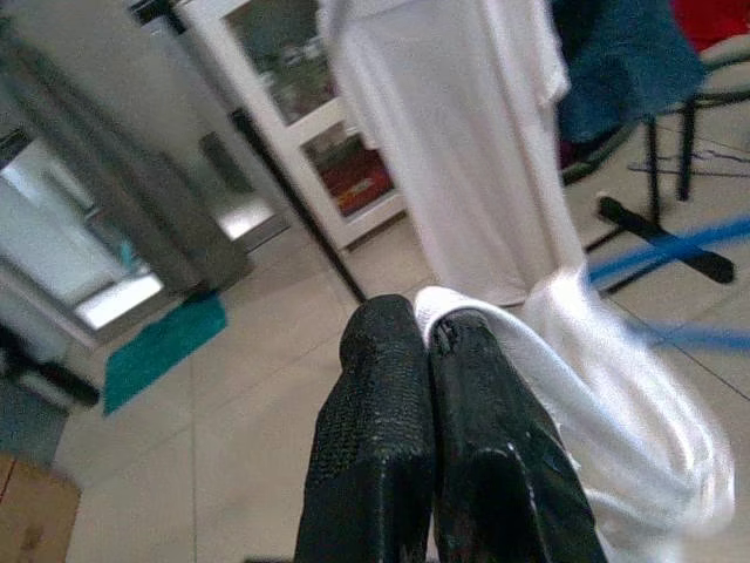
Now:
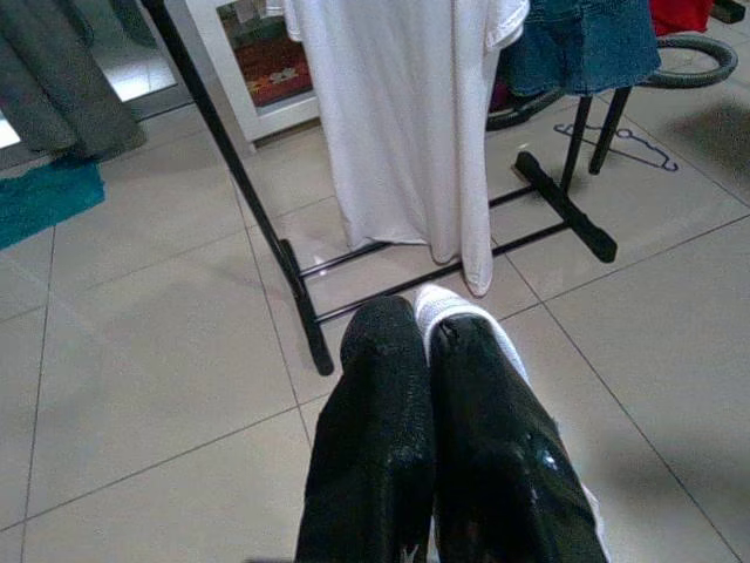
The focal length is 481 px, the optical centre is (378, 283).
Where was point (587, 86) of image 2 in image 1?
[648, 114]
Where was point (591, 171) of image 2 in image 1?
[680, 199]
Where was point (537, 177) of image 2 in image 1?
[624, 217]
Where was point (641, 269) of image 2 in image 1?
out of view
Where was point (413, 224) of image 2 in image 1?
[510, 283]
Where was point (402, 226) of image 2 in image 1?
[500, 288]
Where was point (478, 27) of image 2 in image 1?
[528, 90]
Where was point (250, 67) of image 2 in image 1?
[332, 187]
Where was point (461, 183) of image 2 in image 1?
[547, 232]
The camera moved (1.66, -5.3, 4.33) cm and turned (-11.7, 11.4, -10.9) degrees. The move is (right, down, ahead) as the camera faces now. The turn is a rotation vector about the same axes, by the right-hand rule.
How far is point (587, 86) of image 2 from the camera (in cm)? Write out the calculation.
Match in image 1: (648, 114)
Lens distortion: small
With the camera's turn undone = (648, 114) rotated by (11.7, -11.4, 10.9) degrees = (585, 64)
Parallax in y = 64 - 86 = -22 px
Pixels from centre = 64 - 283 = -219 px
Depth = (focal length × move down - pixels from centre × move ahead) / parallax = (481 × (-5.3) - (-219) × 4.33) / (-22) = (-2549.3 - (-948.27)) / (-22) = -1601.03 / (-22) = 72.8 cm
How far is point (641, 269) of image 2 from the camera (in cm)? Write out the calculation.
Match in image 1: out of view, so can't triangulate
Depth by eye ≈ 103.9 cm
